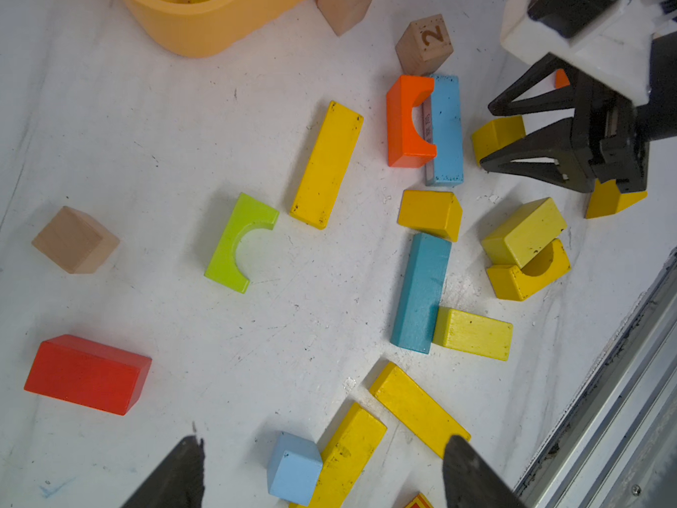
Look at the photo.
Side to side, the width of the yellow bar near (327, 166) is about 1.2 inches.
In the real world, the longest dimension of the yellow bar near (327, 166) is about 3.6 inches.
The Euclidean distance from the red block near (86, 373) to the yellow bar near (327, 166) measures 8.2 inches.
